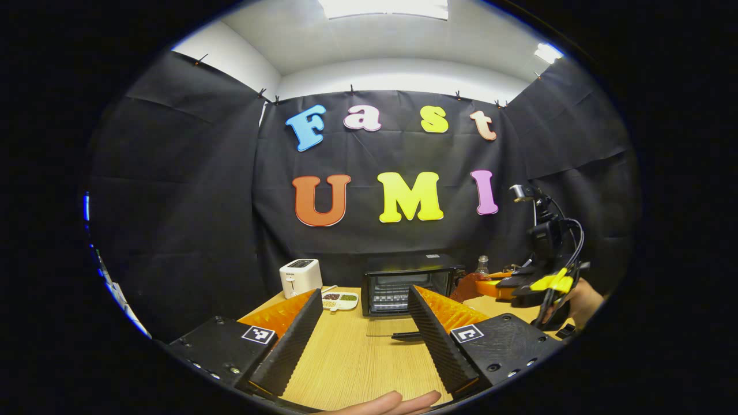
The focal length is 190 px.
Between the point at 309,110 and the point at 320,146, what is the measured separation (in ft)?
1.070

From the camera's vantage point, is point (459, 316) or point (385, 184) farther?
point (385, 184)

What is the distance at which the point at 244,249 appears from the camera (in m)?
0.758

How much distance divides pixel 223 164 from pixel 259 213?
0.357m

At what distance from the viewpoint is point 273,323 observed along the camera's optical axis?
0.257 feet

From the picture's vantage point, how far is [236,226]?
2.408 feet

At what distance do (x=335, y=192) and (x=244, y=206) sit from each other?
1.614 feet

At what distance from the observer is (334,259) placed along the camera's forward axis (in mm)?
888

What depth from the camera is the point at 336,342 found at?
37.2 cm

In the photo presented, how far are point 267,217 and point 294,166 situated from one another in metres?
0.346

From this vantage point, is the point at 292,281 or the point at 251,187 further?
the point at 251,187

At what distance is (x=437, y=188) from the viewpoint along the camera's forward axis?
934 millimetres

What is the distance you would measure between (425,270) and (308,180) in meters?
0.747

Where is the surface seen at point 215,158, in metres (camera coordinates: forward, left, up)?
(0.614, 0.711, 0.280)

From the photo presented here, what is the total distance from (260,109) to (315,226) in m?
0.910

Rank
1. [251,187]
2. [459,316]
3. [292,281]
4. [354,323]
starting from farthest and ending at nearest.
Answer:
1. [251,187]
2. [292,281]
3. [354,323]
4. [459,316]

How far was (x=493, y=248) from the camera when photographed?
0.849m

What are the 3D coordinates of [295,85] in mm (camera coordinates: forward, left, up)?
(1080, 578, 1168)

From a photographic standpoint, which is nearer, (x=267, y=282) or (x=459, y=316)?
(x=459, y=316)

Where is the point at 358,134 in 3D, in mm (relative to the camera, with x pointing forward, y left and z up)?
(984, 46, 503)

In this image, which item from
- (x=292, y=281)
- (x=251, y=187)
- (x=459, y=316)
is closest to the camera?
(x=459, y=316)

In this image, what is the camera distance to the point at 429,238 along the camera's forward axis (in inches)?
34.94

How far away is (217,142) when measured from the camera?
60.8 centimetres
